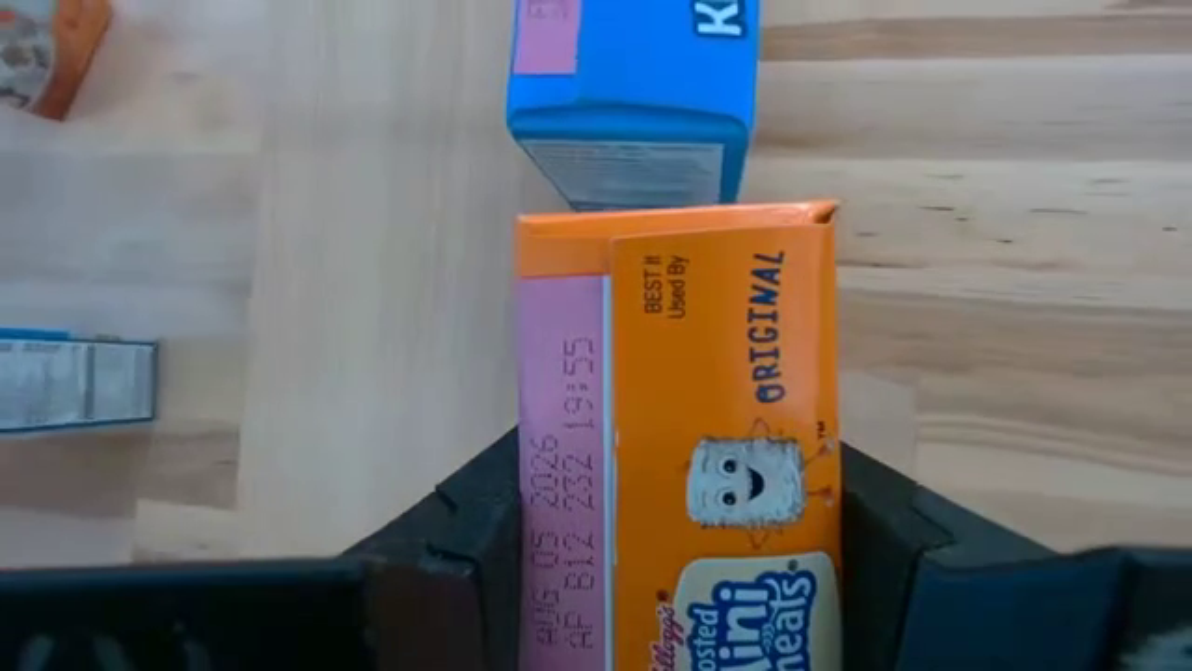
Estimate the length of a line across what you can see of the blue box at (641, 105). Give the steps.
Real size ~ 4.2 cm
Edge pixels: (507, 105), (755, 105)
Apparent size = 755 - 507 = 248 px
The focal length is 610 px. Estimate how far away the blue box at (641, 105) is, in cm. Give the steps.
Distance = focal length * real size / apparent size = 610 * 4.2 / 248 = 10.3 cm
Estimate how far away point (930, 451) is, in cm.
24.4
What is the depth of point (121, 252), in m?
0.317
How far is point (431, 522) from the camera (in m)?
0.067
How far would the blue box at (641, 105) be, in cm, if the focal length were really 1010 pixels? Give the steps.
Distance = focal length * real size / apparent size = 1010 * 4.2 / 248 = 17.1 cm
